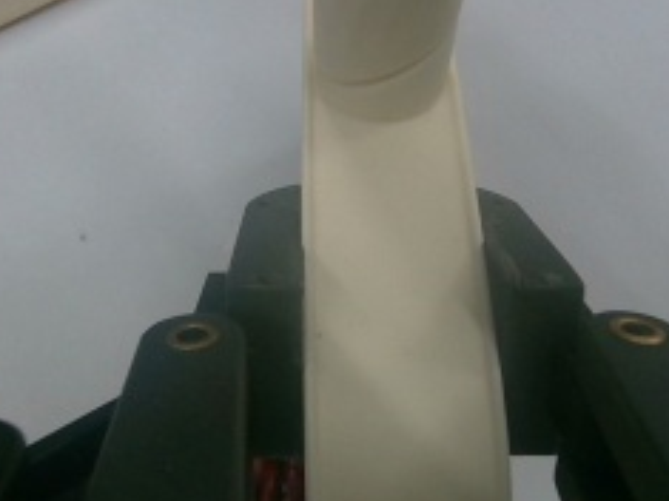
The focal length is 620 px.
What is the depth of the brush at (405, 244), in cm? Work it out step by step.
Physical span ≈ 2.5 cm
Edges: (303, 246), (482, 243)
Span in pixels = √((482 - 303)² + (246 - 243)²) = 179 px
Depth = focal length × physical span / span in pixels = 620 × 2.5 / 179 = 8.7 cm
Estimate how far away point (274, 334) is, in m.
0.080
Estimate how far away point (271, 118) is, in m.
0.221
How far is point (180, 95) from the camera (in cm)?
23.0
